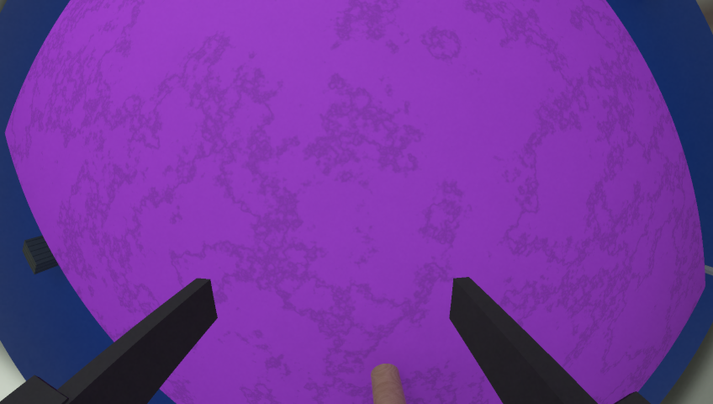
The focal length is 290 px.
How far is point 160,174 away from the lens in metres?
0.209

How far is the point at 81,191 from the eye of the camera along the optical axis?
0.683 ft

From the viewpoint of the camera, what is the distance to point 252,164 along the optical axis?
0.690 ft

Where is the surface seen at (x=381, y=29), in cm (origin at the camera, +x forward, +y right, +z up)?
(20.0, 2.0, 13.8)

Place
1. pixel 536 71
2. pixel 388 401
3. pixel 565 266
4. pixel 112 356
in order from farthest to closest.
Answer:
pixel 565 266, pixel 536 71, pixel 388 401, pixel 112 356

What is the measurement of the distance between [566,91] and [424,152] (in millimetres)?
163

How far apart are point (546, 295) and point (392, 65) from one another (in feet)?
0.833

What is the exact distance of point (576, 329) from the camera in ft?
0.772

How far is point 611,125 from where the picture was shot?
0.692ft

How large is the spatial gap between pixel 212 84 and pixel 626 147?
1.382ft

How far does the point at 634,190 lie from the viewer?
21.9 centimetres

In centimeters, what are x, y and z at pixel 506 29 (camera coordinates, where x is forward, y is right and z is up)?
(20.0, 13.5, 15.4)

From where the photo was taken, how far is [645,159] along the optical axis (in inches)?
8.49

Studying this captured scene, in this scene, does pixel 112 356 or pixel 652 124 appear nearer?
pixel 112 356

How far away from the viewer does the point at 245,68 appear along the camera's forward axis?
0.661 feet

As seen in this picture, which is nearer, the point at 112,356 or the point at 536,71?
the point at 112,356

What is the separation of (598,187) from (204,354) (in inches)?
16.90
